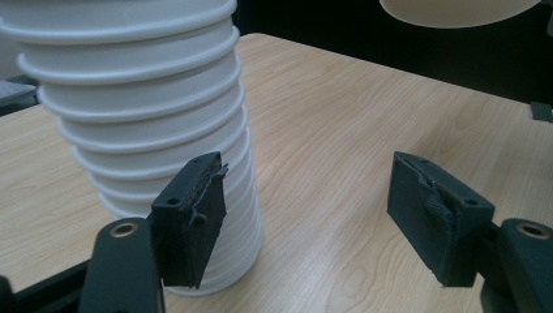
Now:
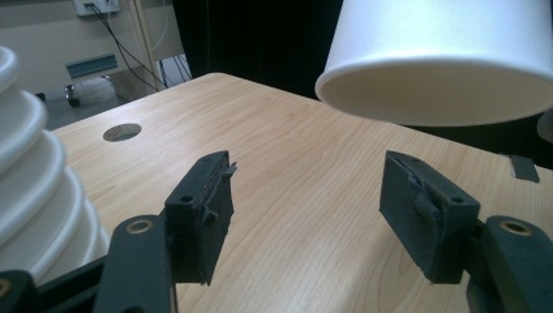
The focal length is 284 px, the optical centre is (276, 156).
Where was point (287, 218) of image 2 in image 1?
[330, 140]
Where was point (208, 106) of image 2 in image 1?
[252, 59]
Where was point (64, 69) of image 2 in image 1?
hidden
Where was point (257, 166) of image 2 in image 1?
[301, 104]
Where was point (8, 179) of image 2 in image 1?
[230, 20]
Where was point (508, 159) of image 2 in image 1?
[527, 105]
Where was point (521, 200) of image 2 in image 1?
[534, 134]
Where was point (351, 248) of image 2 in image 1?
[384, 161]
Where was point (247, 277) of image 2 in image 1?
[301, 175]
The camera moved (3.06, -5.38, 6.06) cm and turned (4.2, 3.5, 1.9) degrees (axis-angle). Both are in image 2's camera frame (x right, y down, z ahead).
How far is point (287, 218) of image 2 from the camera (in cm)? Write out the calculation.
Same point in image 1: (330, 140)
Lens distortion: small
Without the rotation = (330, 140) rotated by (-4.2, -3.5, -1.9) degrees = (312, 159)
Shift in y = 159 - 218 = -59 px
Pixels from centre = 159 - 156 = 3 px
Depth = (focal length · move down - pixels from centre · move ahead) / shift = (284 · (-5.38) - 3 · 6.06) / (-59) = (-1527.92 - 18.18) / (-59) = -1546.1 / (-59) = 26.2 cm
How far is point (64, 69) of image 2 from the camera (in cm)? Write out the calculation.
Same point in image 1: hidden, so can't triangulate
Depth by eye ≈ 125.7 cm
